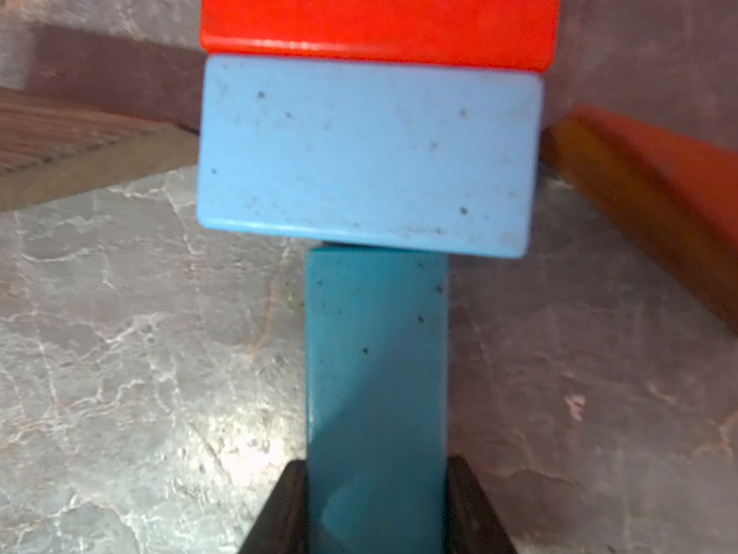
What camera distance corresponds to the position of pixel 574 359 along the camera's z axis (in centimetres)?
9.8

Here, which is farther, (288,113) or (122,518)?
(122,518)

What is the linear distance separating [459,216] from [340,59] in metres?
0.032

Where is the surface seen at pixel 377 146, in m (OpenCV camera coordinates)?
(0.001, -0.021, 0.069)

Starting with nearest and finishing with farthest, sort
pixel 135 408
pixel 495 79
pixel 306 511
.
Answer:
pixel 495 79
pixel 306 511
pixel 135 408

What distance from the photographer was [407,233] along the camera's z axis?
0.233 ft

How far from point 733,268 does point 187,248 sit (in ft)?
0.366

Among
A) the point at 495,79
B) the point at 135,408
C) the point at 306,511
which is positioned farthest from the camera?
the point at 135,408

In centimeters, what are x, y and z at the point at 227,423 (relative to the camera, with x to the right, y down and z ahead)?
(-3.5, 3.4, 10.8)

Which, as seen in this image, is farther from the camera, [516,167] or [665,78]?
[665,78]

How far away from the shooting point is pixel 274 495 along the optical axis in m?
0.083

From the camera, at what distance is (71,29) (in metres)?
0.101

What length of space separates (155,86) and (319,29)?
5.6 cm

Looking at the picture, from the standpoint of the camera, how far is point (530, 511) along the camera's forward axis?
4.06 inches

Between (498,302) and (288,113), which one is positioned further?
(498,302)

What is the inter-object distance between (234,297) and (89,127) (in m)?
0.046

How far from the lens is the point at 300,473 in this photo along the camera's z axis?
90 mm

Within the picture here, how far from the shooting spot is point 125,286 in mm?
107

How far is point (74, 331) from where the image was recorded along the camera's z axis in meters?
0.110

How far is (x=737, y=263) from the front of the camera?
68 millimetres

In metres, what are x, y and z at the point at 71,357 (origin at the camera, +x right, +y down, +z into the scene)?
(-0.077, 0.019, 0.111)

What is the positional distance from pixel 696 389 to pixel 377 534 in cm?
7.7

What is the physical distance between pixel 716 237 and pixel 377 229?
5.4cm
